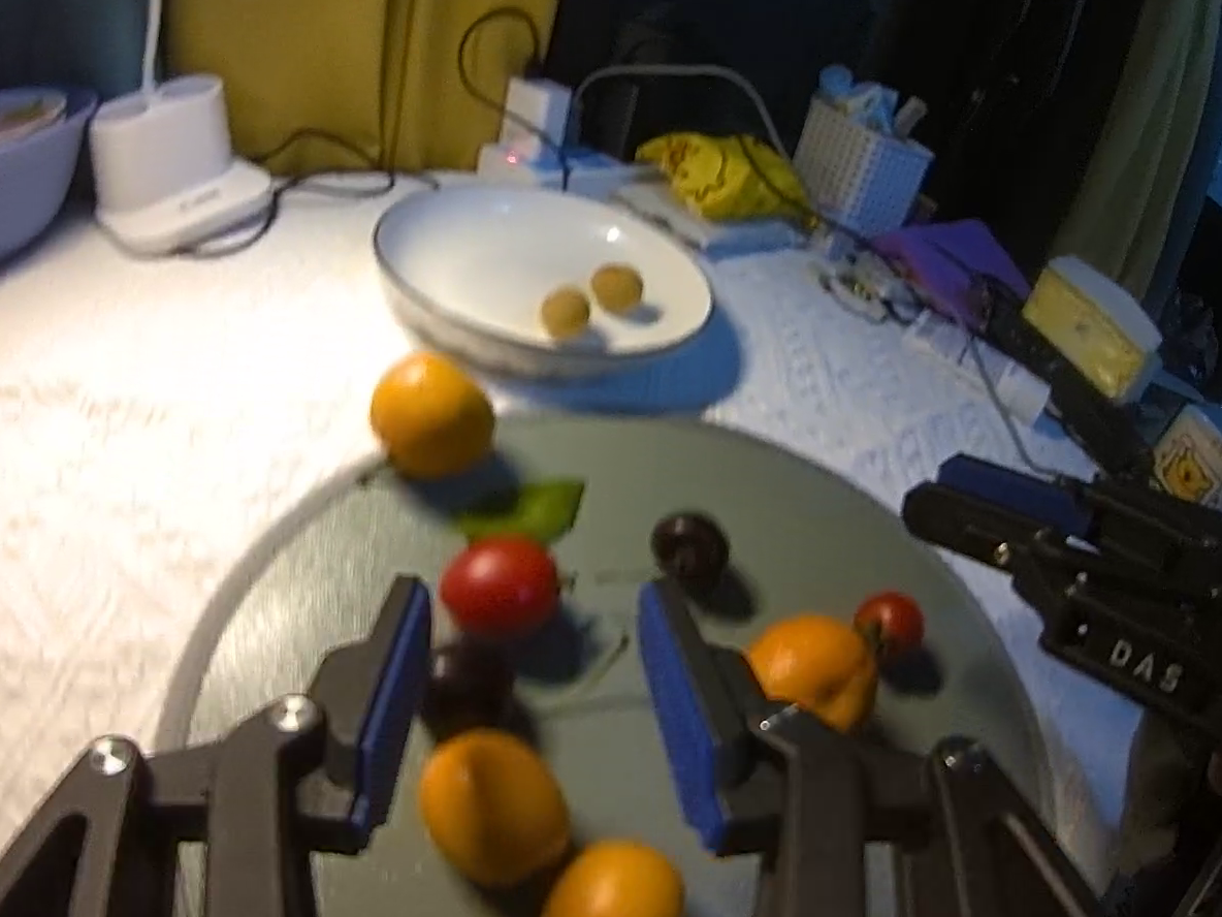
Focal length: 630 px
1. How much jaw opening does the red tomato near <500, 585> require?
1.3 inches
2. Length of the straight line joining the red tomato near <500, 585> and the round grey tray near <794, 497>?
6.0 inches
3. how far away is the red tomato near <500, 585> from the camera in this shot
6.7 inches
